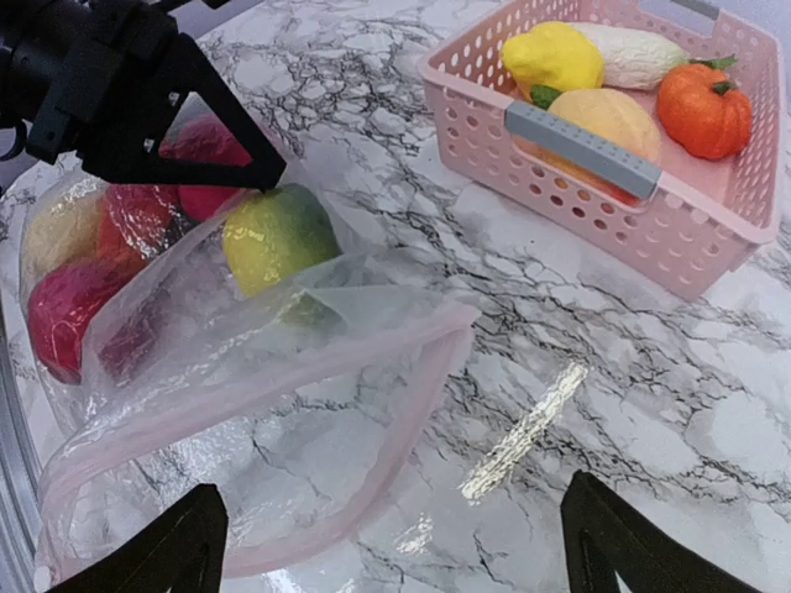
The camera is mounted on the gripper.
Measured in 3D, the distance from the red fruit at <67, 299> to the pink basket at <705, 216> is 329 mm.
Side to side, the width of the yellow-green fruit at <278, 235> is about 52 mm.
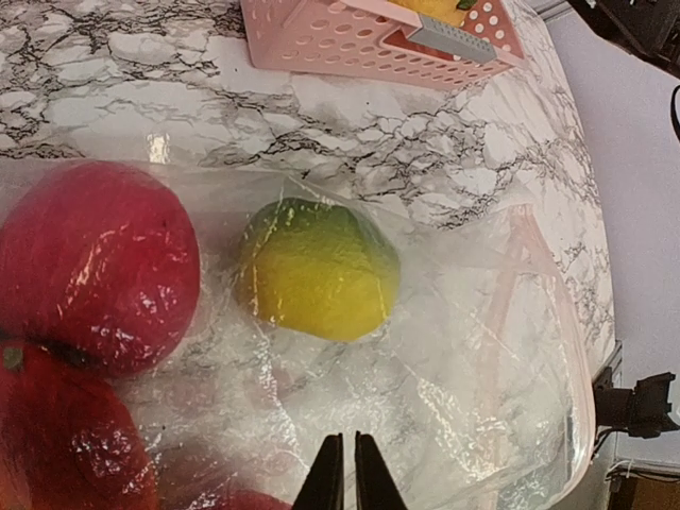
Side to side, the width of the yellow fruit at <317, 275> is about 65 mm.
